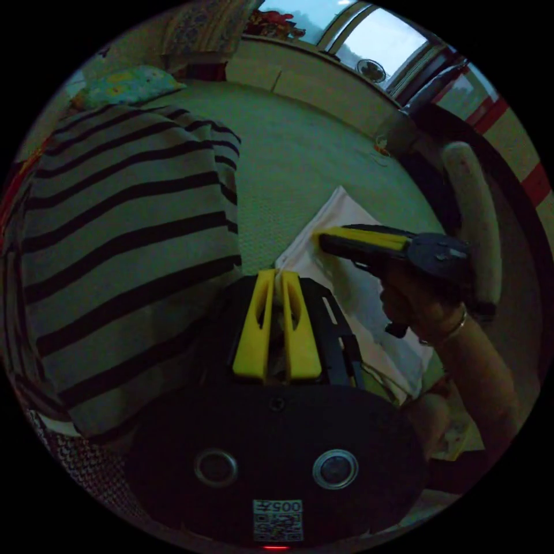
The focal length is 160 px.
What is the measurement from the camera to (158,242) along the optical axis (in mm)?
109

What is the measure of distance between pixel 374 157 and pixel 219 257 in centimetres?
112.9

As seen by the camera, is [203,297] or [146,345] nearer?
[146,345]

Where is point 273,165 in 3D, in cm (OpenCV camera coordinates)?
(-1.4, -27.7, 32.4)

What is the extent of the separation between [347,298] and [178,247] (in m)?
0.253

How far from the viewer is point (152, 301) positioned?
0.323ft

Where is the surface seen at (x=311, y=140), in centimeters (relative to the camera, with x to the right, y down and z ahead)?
(12.1, -53.6, 46.5)

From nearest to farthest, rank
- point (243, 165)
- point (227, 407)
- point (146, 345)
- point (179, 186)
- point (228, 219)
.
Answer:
point (227, 407), point (146, 345), point (179, 186), point (228, 219), point (243, 165)

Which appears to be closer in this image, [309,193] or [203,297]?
[203,297]

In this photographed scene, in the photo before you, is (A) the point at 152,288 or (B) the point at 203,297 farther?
(B) the point at 203,297

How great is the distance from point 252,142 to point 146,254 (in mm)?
425

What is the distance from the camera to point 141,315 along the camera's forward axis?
9.1cm

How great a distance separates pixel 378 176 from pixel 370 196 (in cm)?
30.2

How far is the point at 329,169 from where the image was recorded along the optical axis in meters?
0.411

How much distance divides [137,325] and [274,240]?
219mm

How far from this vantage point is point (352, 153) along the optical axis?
1.884ft

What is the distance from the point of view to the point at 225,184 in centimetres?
17.6

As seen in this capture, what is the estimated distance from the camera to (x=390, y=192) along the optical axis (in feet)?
1.823

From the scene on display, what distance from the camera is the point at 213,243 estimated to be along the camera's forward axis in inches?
5.67

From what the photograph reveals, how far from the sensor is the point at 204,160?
0.445 feet

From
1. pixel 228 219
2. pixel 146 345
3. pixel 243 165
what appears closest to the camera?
pixel 146 345

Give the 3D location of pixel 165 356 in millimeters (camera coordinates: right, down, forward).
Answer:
(-90, 58, 100)

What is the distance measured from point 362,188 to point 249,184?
39.2 cm
